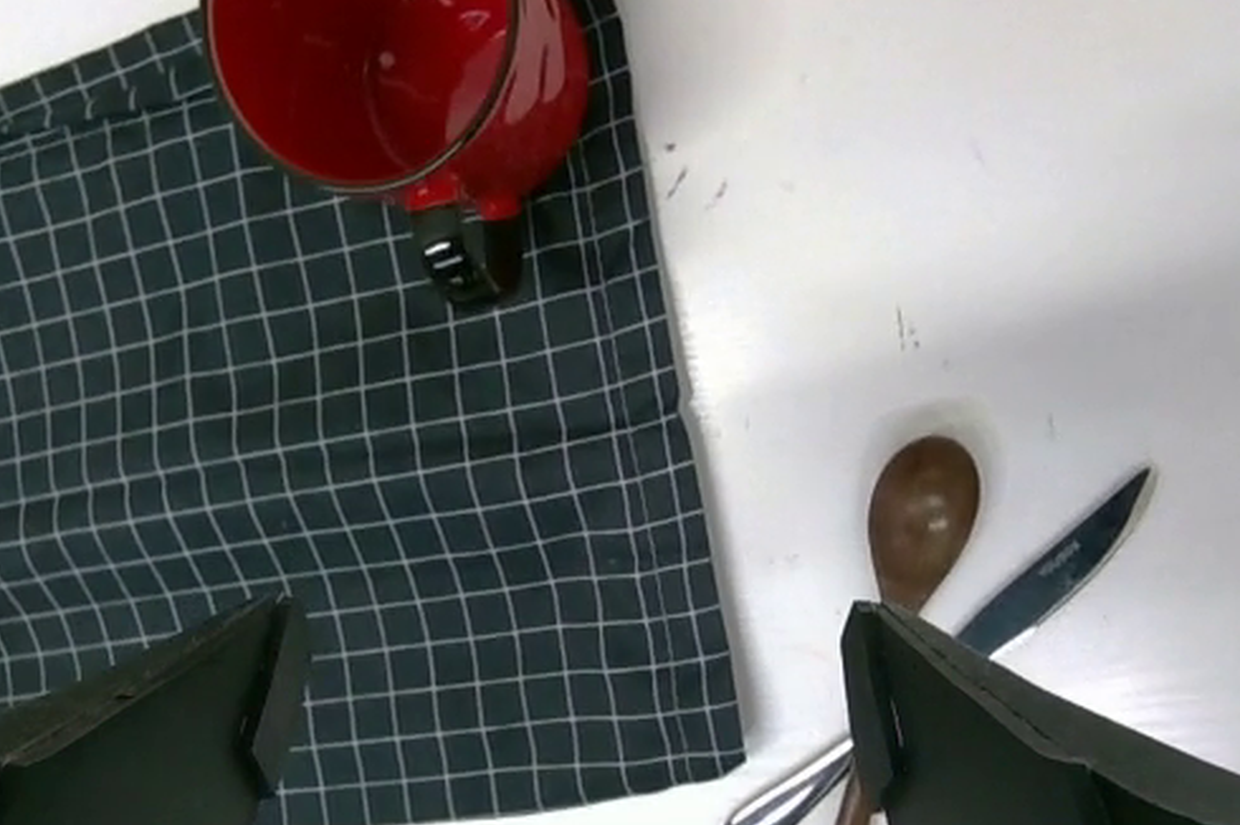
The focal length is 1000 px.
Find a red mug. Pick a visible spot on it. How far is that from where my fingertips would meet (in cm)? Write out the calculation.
Where the fingertips would meet: at (570, 624), depth ≈ 14.9 cm
Red mug: at (393, 36), depth ≈ 32.5 cm
Ahead = object depth - fingertip depth = 32.5 - 14.9 = 17.6 cm
Right of the fingertips ≈ -6.5 cm
Down from the fingertips ≈ -17.1 cm
Total distance = √(ahead² + right² + down²) = √(17.6² + (-6.5)² + (-17.1)²) = 25.4 cm
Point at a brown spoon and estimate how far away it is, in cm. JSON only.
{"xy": [927, 492], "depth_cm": 30.3}
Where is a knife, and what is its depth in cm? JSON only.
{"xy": [1074, 560], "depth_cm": 31.2}
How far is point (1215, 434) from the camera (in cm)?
29.7
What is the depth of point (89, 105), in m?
0.357
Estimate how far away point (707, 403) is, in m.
0.330
